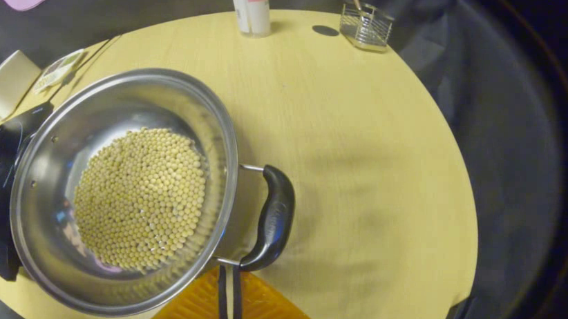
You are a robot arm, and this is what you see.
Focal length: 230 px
What's the z-distance of the worktop at <358, 155> from the camera (inches)? Answer in JSON.
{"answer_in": 10.1}

Does the gap between the lens and the black side handle at <274, 217> exceed 4 inches? Answer in JSON.
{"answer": true}

I'd like the distance from the camera to pixel <240, 85>. (Unit: inches) Answer in JSON.
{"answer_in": 11.9}

